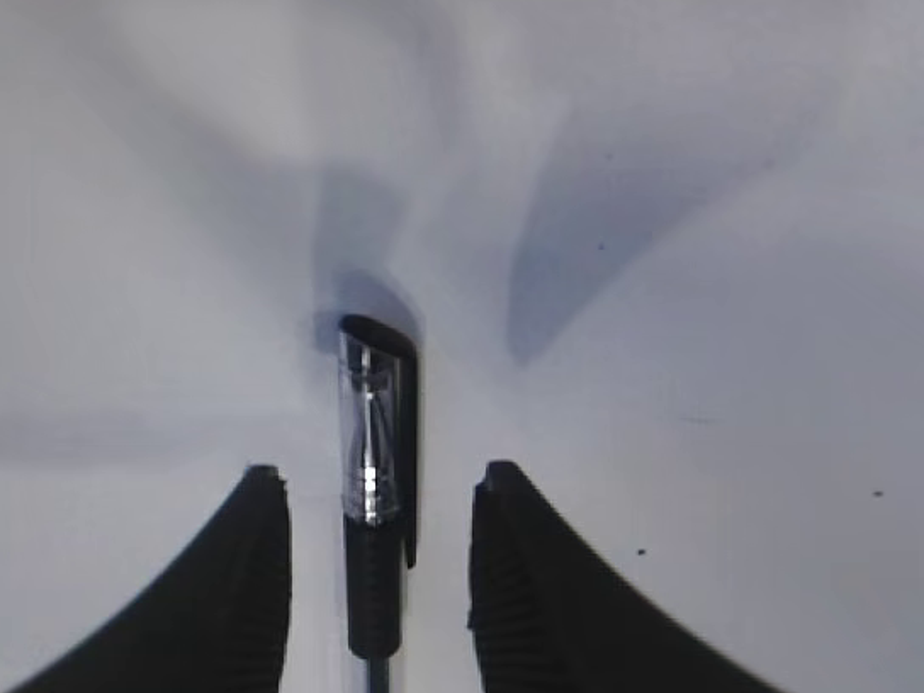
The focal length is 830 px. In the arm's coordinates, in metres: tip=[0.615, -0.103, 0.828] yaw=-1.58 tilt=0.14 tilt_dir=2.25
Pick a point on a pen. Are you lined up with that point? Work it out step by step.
Pen: at (379, 445)
Spot straight below the gripper: (386, 407)
Gap right in the picture ≈ -0.001 m
Gap up in the picture ≈ -0.007 m
Picture right, in the arm's axes = (cos(yaw), sin(yaw)) = (cos(-1.58), sin(-1.58)) = (-0.009, -1.000)
Picture up, in the arm's axes = (-sin(yaw), cos(yaw)) = (1.000, -0.009)
Move = gap right * picture right + gap up * picture up = -0.001 * (-0.009, -1.000) + (-0.007) * (1.000, -0.009) = (-0.007, 0.001) m
Target = tip + move = (0.615, -0.103) + (-0.007, 0.001) = (0.608, -0.102) m
Distance to move = sqrt((-0.007)^2 + 0.001^2) = 0.007 m
Lined up (within 0.02 m)? 0.007 < 0.02, so yes
